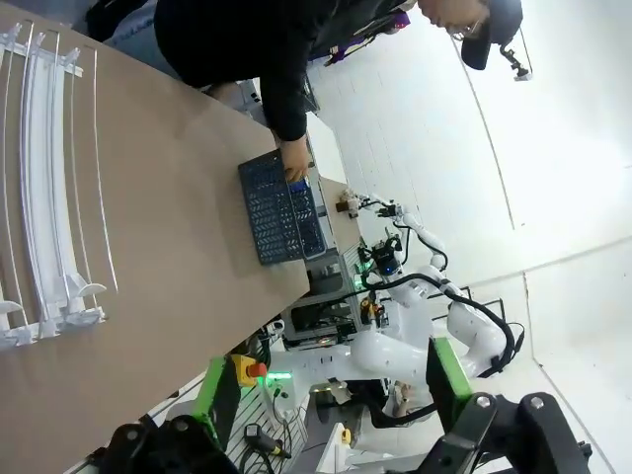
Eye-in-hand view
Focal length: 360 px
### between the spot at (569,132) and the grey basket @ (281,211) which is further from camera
the spot at (569,132)

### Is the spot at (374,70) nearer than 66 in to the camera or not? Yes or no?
no

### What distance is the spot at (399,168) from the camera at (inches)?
141.8 in

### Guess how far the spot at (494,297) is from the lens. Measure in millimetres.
3438 mm

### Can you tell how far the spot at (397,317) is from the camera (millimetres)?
2855 mm

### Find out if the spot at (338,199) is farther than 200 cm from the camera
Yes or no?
yes

